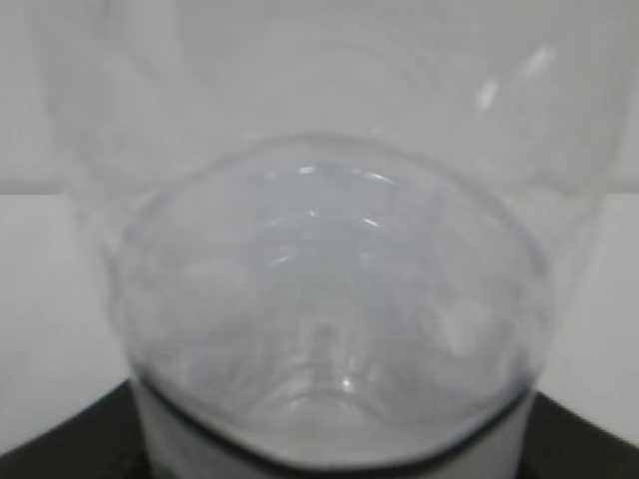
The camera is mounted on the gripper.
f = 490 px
**What distance is the spot at pixel (53, 332) from the camera at?
(A) 33cm (B) 21cm**
(A)

**Depth estimate for the spot at pixel (624, 88), please.
(A) 82cm (B) 37cm (C) 181cm (D) 17cm**
(B)

**The spot at pixel (105, 371) or the spot at pixel (17, 131): which one is farther away from the camera?
(A) the spot at pixel (17, 131) (B) the spot at pixel (105, 371)**
(A)

**What's the as-the-crow-flies distance from the spot at pixel (17, 131) to the spot at pixel (605, 313)?
(A) 94cm (B) 174cm (C) 322cm (D) 51cm**
(D)

**Is the spot at pixel (33, 196) or is the spot at pixel (24, 381) the farther one from the camera?
(A) the spot at pixel (24, 381) (B) the spot at pixel (33, 196)**
(B)

**Less than 44cm between the lens and the spot at pixel (605, 313)?
(A) Yes (B) No**
(A)

**How far is the spot at pixel (33, 196) to the spot at pixel (53, 332)?
(A) 23cm (B) 50cm**
(A)

